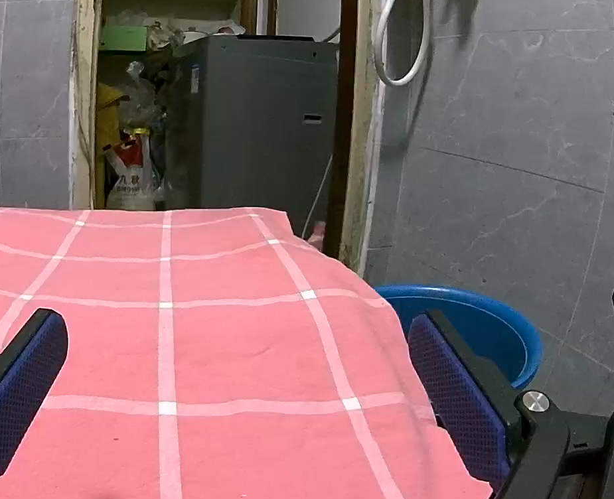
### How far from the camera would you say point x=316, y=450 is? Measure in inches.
The depth is 7.6 inches.

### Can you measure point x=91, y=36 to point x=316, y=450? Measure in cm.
It's about 84.4 centimeters.

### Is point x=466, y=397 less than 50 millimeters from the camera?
no

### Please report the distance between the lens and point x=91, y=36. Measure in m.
It's roughly 0.667 meters from the lens.

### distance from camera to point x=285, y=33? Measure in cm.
175.6 centimeters or so.

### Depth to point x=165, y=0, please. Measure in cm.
I'd say 174.0 centimeters.

